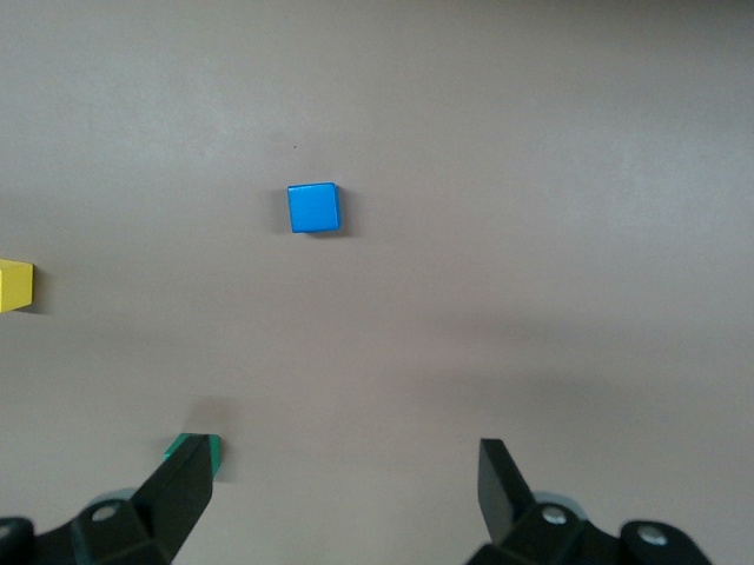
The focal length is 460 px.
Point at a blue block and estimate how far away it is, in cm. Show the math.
Pixel: (312, 203)
Edges: (290, 210), (338, 205)
Size in pixels = sqrt((338 - 290)^2 + (210 - 205)^2) = 48 px
Real size: about 5.1 cm
Depth = focal length * real size / size in pixels = 460 * 5.1 / 48 = 48.9 cm
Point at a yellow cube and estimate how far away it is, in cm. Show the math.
Pixel: (17, 276)
Edges: (16, 261), (16, 308)
Size in pixels = 308 - 261 = 47 px
Real size: about 5.4 cm
Depth = focal length * real size / size in pixels = 460 * 5.4 / 47 = 52.9 cm
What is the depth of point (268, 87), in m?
0.504
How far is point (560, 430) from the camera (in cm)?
58.7
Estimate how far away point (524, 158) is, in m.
0.523
